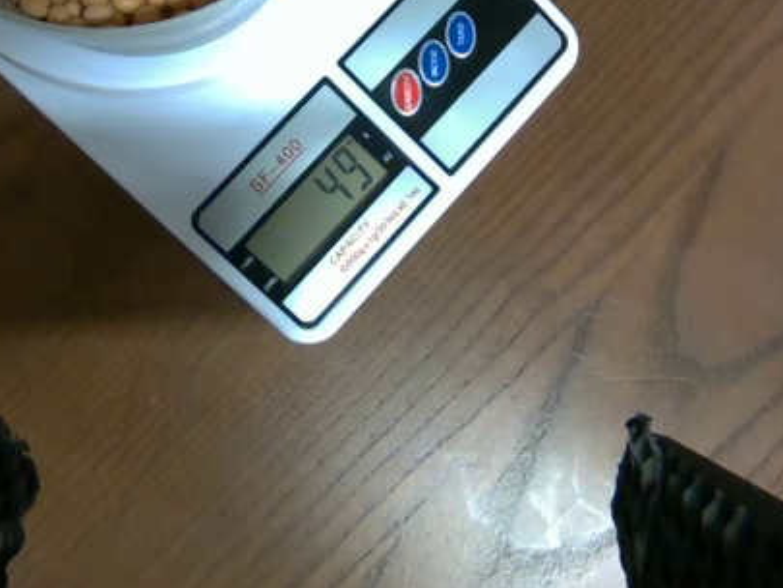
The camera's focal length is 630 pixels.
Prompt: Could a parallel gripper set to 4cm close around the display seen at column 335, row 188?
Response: Yes.

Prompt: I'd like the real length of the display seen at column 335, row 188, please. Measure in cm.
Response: ~5.1cm.

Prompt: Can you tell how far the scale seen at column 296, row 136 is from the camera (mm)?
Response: ~212mm.

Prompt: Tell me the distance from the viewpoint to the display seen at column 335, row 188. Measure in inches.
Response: ~8.4in.

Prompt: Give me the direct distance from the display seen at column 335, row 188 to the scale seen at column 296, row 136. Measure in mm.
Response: ~22mm.

